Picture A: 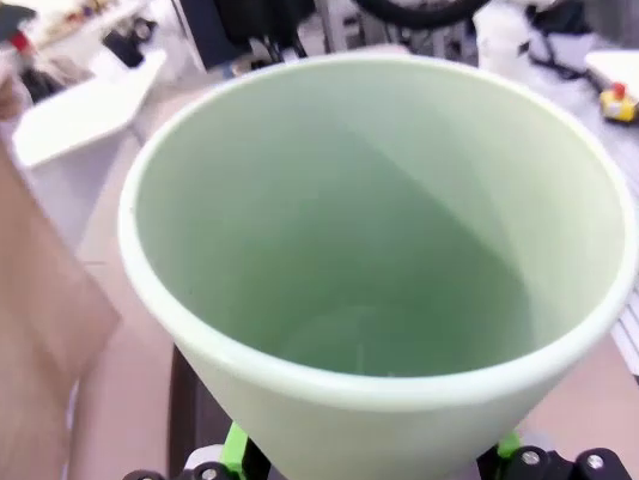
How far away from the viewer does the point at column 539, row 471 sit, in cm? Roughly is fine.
approximately 8 cm
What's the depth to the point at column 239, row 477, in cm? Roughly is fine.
approximately 10 cm
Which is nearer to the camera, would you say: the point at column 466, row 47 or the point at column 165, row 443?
the point at column 165, row 443
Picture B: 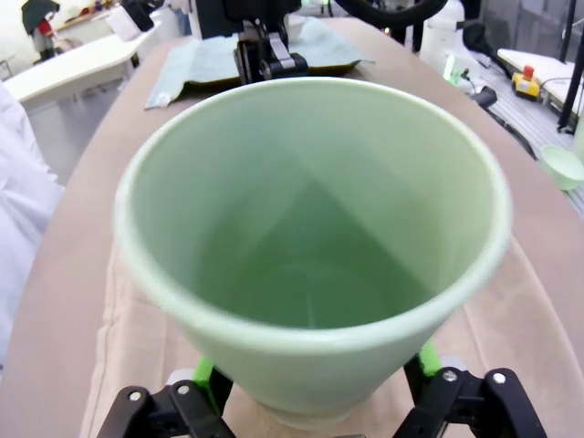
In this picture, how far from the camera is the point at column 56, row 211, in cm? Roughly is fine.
approximately 32 cm
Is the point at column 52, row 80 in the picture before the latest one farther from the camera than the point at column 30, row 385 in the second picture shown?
yes
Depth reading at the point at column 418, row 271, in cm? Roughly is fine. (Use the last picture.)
approximately 12 cm
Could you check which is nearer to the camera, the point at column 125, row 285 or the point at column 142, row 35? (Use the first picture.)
the point at column 142, row 35
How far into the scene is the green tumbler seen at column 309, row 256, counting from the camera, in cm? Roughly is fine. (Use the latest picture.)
approximately 15 cm
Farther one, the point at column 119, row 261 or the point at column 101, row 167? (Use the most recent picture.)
the point at column 101, row 167
